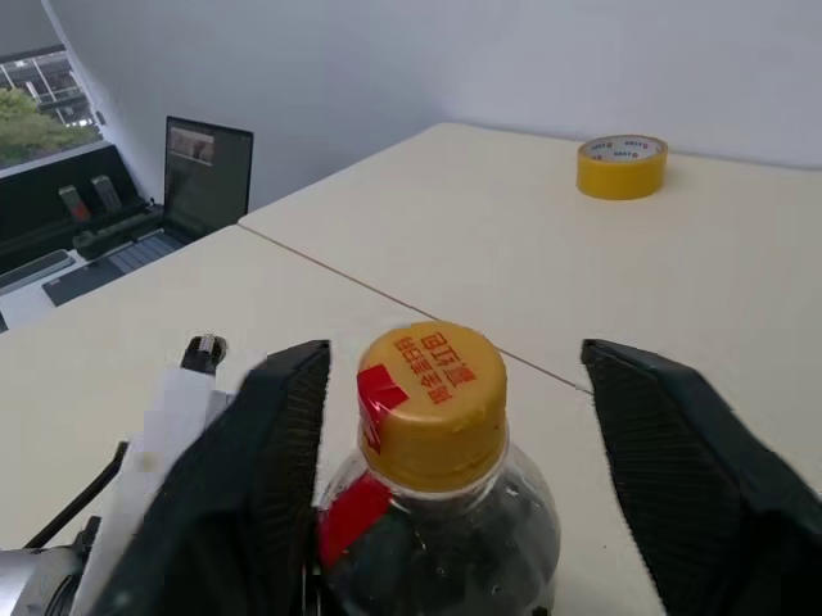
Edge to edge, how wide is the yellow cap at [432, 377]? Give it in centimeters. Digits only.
2.5
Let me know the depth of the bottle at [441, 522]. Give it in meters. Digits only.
0.099
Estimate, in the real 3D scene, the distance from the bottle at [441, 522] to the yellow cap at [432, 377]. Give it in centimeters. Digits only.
3.2
